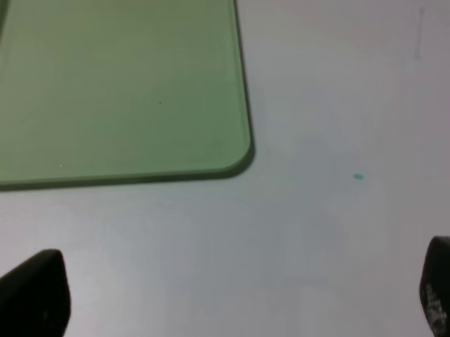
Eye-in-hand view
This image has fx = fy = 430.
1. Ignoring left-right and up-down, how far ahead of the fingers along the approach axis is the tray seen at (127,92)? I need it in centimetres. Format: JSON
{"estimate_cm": 33.3}
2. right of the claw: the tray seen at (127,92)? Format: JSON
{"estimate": false}
